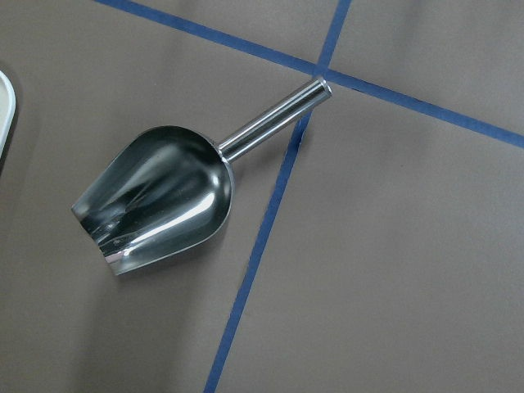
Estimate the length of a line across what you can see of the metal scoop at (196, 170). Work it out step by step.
Physical size ≈ 22.8 cm
Endpoints: (95, 240), (325, 83)
Size in pixels = √((325 - 95)² + (240 - 83)²) = 278 px
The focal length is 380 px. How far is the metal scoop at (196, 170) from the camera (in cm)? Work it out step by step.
Depth = focal length × physical size / size in pixels = 380 × 22.8 / 278 = 31.2 cm
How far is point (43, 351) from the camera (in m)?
0.35
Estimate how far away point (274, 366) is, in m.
0.34
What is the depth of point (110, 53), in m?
0.33
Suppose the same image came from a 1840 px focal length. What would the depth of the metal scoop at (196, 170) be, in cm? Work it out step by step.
Depth = focal length × physical size / size in pixels = 1840 × 22.8 / 278 = 150.9 cm
